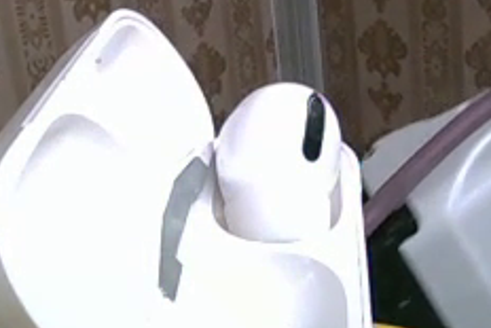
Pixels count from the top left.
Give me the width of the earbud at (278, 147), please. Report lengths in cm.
It's about 1.5 cm across.
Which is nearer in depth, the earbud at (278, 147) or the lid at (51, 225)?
It's the lid.
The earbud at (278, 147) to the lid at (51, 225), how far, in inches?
1.3 in
